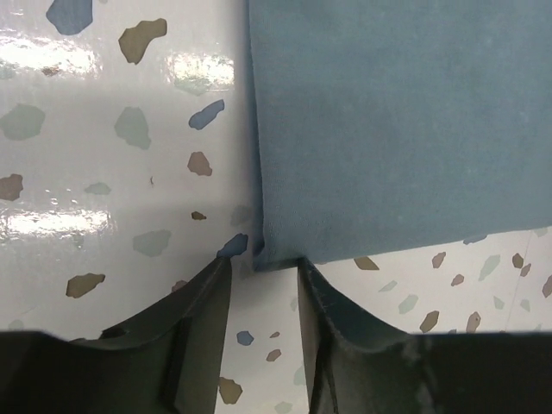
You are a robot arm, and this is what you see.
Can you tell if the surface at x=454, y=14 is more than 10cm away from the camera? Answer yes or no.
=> yes
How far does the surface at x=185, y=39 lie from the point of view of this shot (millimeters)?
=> It's 123mm away.
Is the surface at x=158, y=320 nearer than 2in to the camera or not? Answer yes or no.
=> no
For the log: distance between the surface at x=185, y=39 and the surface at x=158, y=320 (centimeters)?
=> My estimate is 9.9cm.
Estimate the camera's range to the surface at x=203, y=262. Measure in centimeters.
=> 14.8cm, roughly.
